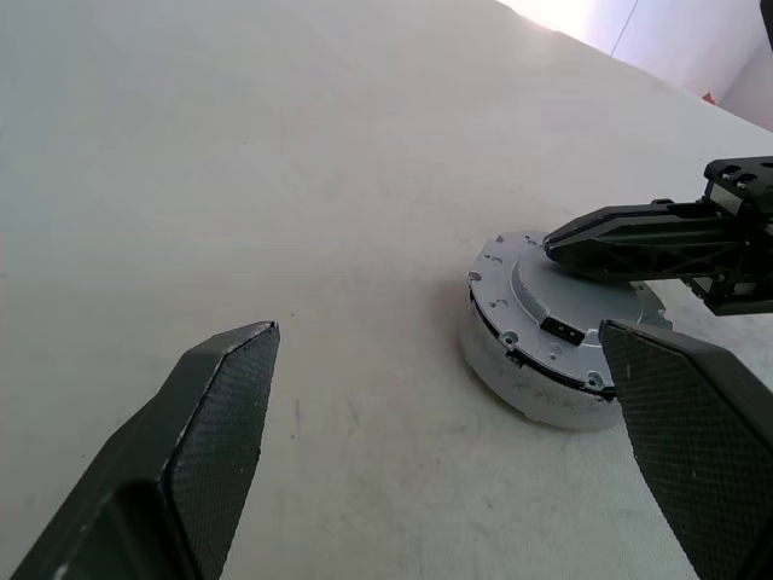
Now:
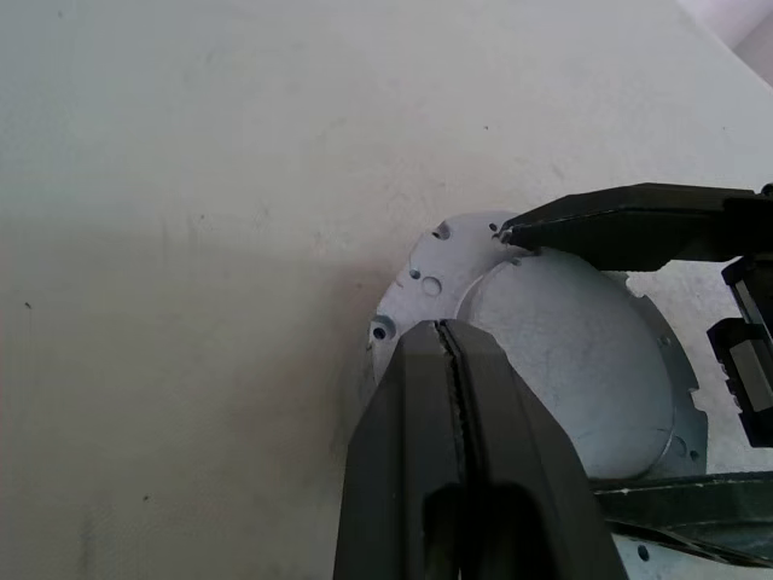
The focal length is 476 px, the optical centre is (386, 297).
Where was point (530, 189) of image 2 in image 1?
[542, 210]
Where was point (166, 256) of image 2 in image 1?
[298, 281]
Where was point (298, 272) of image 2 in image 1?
[385, 282]
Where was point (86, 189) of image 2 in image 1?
[240, 246]
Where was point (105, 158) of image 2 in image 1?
[247, 227]
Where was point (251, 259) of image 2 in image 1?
[352, 277]
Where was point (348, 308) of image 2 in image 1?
[423, 302]
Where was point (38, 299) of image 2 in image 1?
[227, 312]
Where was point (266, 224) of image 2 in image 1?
[357, 255]
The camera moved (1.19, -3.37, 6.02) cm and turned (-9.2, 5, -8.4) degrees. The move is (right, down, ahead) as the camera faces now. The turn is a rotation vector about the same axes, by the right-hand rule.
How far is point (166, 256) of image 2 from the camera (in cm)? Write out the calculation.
Match in image 1: (298, 281)
Lens distortion: small
Without the rotation = (298, 281) rotated by (9.2, -5, 8.4) degrees = (261, 186)
Disparity in x = 261 - 166 = 95 px
Pixels from centre = 261 - 386 = -125 px
Depth = (focal length · move right - pixels from centre · move ahead) / disparity = (476 · 1.19 - (-125) · 6.02) / 95 = (566.44 - (-752.5)) / 95 = 1318.94 / 95 = 13.9 cm
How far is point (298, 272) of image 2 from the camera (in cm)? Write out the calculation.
Match in image 1: (385, 282)
Lens distortion: small
Without the rotation = (385, 282) rotated by (9.2, -5, 8.4) degrees = (351, 201)
Disparity in y = 201 - 272 = -71 px
Pixels from centre = 201 - 297 = -96 px
Depth = (focal length · move down - pixels from centre · move ahead) / disparity = (476 · (-3.37) - (-96) · 6.02) / (-71) = (-1604.12 - (-577.92)) / (-71) = -1026.2 / (-71) = 14.5 cm
